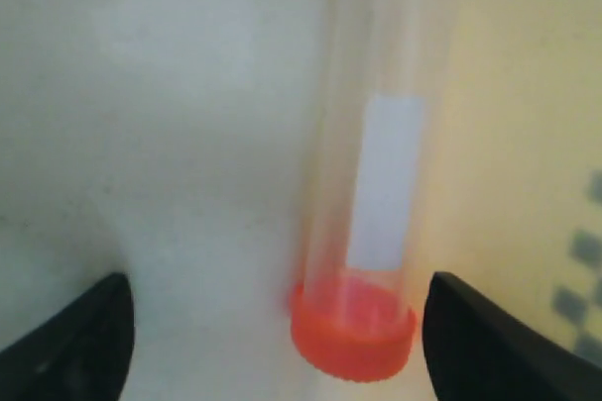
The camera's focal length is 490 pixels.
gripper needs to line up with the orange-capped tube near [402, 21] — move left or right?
right
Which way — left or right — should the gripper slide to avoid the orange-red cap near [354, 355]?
left
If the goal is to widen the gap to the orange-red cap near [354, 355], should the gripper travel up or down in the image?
up
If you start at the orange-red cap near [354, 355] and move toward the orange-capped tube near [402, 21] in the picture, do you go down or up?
up
